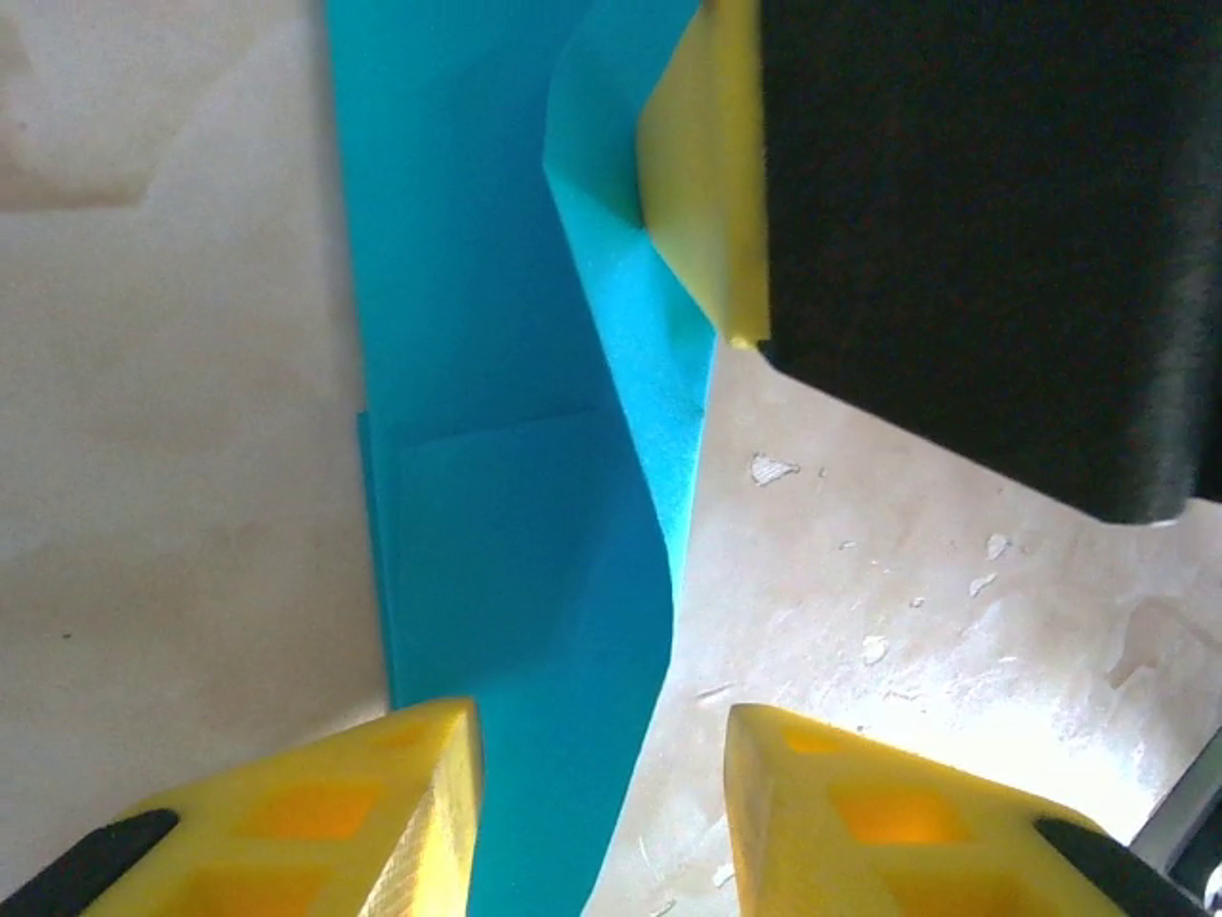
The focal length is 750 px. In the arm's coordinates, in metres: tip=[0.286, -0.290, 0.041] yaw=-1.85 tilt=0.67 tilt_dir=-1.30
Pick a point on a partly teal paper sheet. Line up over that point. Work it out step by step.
Partly teal paper sheet: pixel (541, 352)
Going straight down, the gripper lands at: (529, 684)
Offset right in the image: about 0.002 m
Offset up in the image: about 0.048 m
Image right, in the arm's axes = (cos(yaw), sin(yaw)) = (cos(-1.85), sin(-1.85)) = (-0.276, -0.961)
Image up, in the arm's axes = (-sin(yaw), cos(yaw)) = (0.961, -0.276)
Move = offset right * image right + offset up * image up = 0.002 * (-0.276, -0.961) + 0.048 * (0.961, -0.276) = (0.046, -0.015) m
New position = tip + move = (0.286, -0.290) + (0.046, -0.015) = (0.332, -0.305) m
Length of the move = sqrt(0.046^2 + (-0.015)^2) = 0.048 m
Lined up before moving (within 0.02 m)? 0.048 >= 0.02, so no
